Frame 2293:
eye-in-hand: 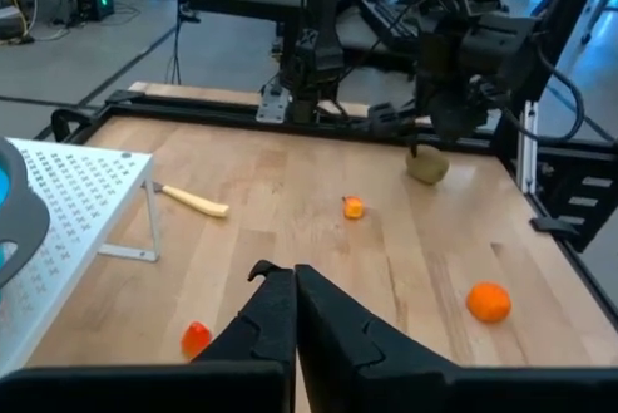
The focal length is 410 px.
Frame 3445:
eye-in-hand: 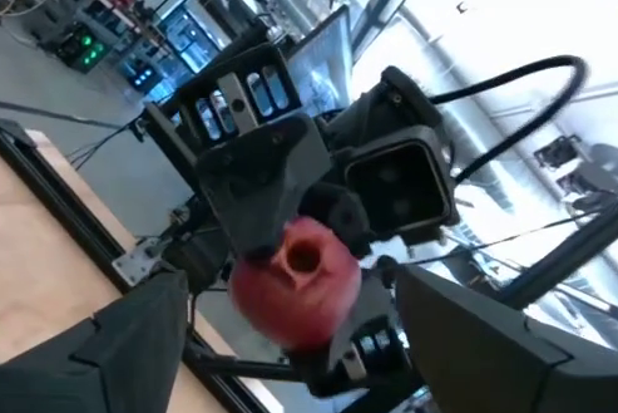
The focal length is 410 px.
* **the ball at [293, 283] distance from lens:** 127 mm
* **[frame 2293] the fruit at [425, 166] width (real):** 65 mm
